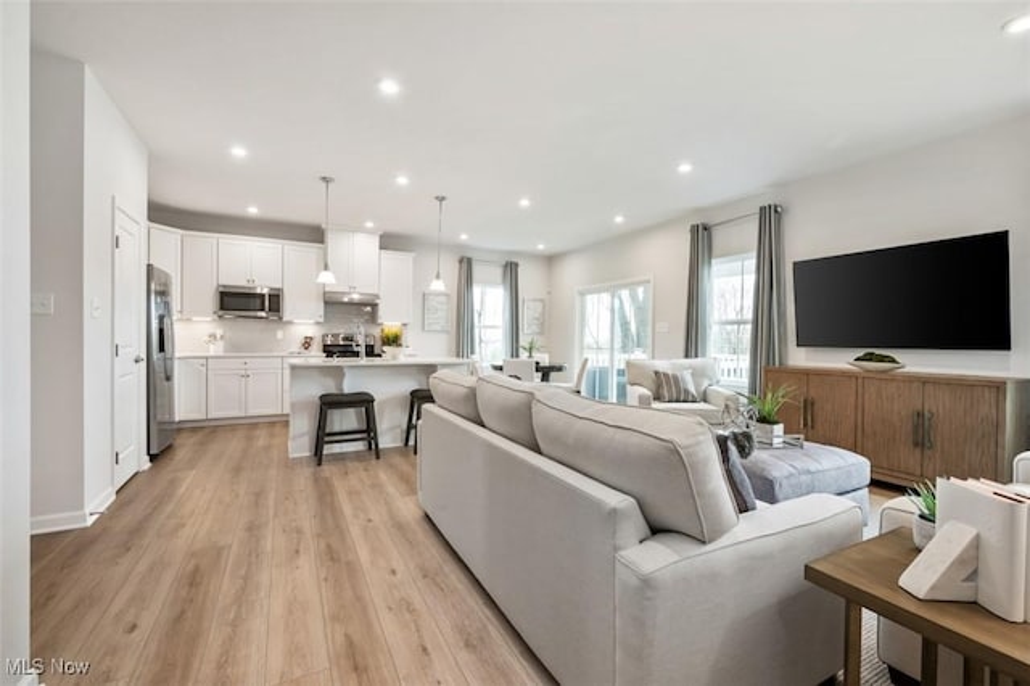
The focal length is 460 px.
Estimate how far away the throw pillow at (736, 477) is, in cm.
144.8
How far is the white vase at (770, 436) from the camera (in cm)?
293.2
